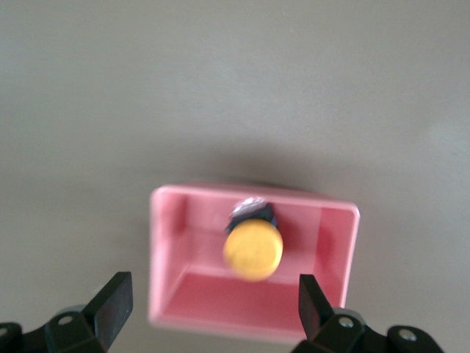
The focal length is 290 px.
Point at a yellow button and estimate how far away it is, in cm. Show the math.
Position in the image: (253, 244)
Edges: (233, 270), (275, 228)
Apparent span = √((275 - 233)² + (270 - 228)²) = 59 px
True span ≈ 4.1 cm
Depth = focal length · true span / apparent span = 290 · 4.1 / 59 = 20.2 cm
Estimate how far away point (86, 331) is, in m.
0.101
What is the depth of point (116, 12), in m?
0.251
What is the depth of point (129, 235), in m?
0.287
